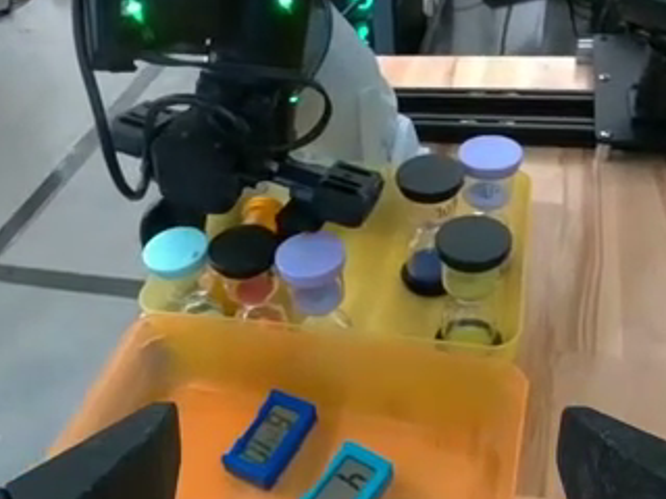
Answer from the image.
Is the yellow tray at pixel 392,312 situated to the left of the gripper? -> No
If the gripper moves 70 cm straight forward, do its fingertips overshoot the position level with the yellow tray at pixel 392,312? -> Yes
